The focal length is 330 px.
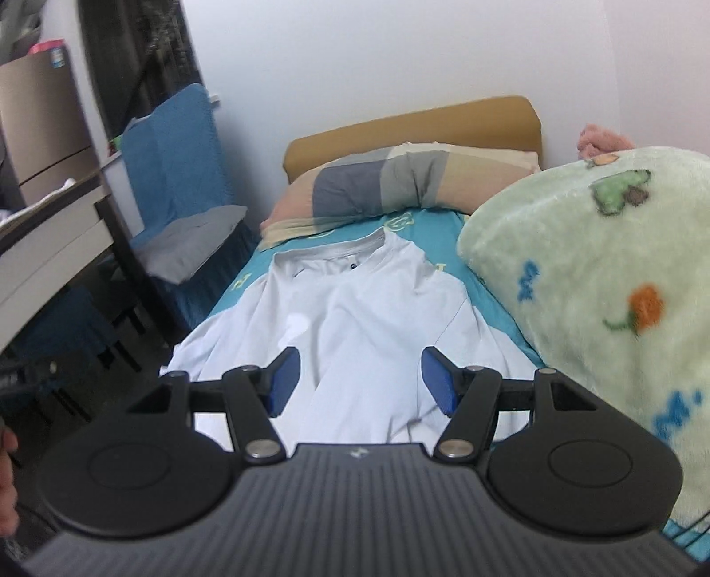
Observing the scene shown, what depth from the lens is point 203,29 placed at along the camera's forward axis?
0.924 meters

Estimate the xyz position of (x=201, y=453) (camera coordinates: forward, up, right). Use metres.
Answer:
(0.051, -0.034, -0.031)

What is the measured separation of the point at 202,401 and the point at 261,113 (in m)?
1.250

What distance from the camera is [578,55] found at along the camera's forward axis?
28.22 inches

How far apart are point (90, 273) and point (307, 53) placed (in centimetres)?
127.9

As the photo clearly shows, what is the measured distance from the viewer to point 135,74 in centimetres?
114.1

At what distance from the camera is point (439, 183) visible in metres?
0.672

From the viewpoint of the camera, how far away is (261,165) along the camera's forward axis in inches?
48.02

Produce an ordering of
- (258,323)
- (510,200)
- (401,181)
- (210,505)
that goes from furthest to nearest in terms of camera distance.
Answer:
(401,181), (258,323), (510,200), (210,505)

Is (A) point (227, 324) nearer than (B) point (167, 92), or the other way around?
(A) point (227, 324)

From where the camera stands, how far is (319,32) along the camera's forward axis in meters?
0.890

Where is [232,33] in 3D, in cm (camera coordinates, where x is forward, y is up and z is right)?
(92.8, 91.4, -48.5)

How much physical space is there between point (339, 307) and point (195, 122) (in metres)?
0.938

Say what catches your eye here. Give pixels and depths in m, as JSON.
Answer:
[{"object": "pale green blanket", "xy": [599, 288], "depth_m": 0.250}]

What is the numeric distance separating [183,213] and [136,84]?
0.836m

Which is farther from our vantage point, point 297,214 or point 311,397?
point 297,214

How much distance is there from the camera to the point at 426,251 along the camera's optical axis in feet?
1.917

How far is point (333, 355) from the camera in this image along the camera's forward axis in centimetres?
39.8
